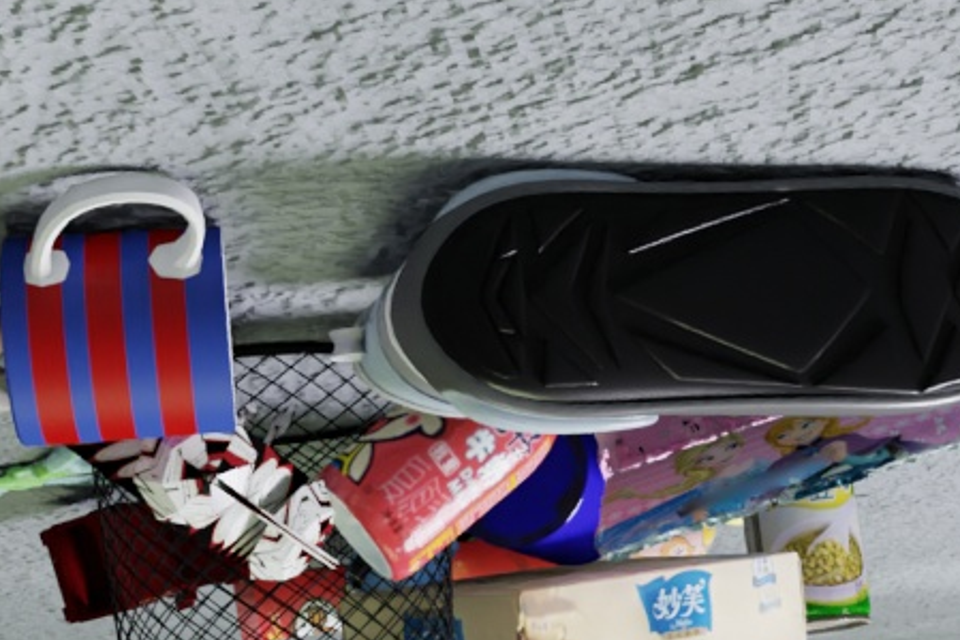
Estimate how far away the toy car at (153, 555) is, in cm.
108.6
